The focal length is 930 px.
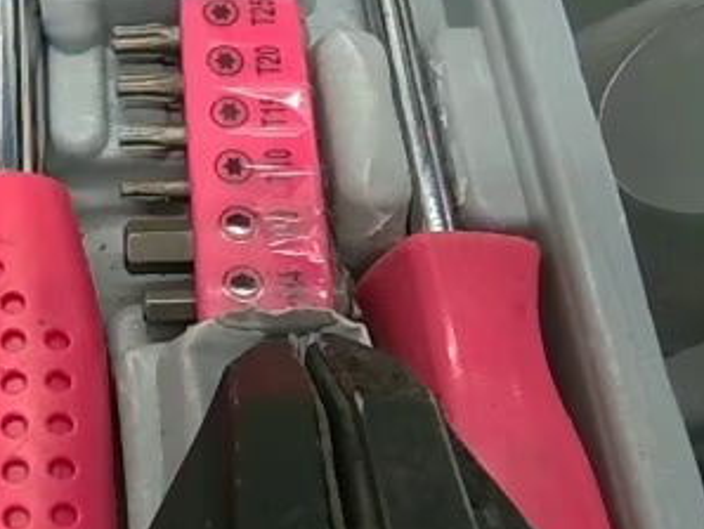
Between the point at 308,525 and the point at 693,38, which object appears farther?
the point at 693,38

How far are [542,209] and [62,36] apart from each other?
0.065 m

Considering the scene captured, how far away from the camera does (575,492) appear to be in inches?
3.92

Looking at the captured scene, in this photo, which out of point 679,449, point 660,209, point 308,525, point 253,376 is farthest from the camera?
point 660,209

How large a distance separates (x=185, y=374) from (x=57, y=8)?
2.12 inches

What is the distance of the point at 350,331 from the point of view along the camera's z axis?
0.107m

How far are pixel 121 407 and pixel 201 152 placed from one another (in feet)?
0.103

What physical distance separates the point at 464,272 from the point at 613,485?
2.9 cm

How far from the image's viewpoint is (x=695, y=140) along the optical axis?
22.6 cm

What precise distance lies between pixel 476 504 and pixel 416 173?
57mm

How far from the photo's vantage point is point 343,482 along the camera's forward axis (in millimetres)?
70

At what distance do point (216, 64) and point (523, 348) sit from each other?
0.164ft

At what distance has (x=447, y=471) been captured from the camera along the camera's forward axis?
71mm

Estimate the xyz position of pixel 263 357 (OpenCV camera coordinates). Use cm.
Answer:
(-0.9, 0.9, 8.9)

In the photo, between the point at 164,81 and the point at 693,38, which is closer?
the point at 164,81

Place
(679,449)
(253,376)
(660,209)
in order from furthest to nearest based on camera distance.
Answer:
(660,209) → (679,449) → (253,376)

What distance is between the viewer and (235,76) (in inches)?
4.48

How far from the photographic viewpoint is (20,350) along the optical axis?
95mm

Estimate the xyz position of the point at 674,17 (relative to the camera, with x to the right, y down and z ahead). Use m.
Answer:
(0.079, -0.061, 0.243)

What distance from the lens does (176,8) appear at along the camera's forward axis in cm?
12.1

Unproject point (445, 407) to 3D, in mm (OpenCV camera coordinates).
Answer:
(10, 16, 103)

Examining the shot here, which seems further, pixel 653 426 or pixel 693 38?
pixel 693 38

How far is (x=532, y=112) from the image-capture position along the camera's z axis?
12.2 centimetres
